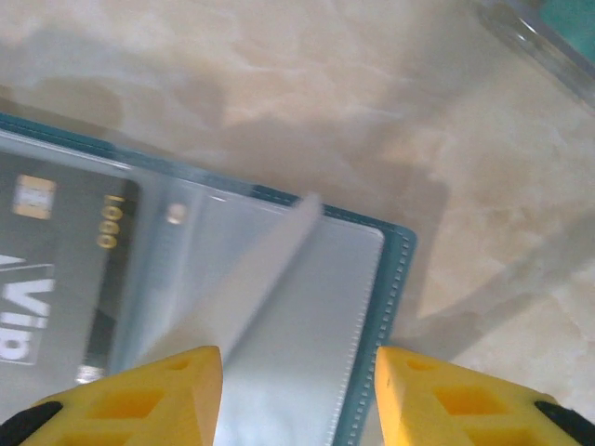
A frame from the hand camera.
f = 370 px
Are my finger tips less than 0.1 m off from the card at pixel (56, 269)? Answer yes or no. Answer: Yes.
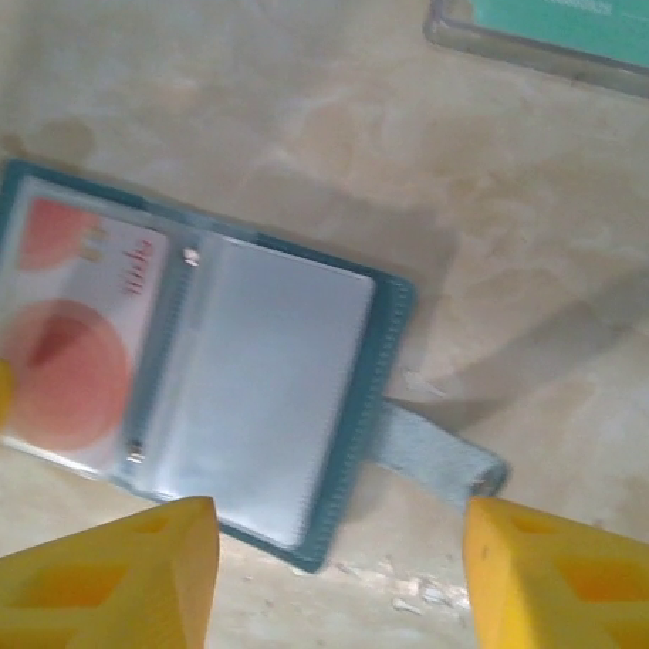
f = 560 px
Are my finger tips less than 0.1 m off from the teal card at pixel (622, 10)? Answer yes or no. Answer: No.
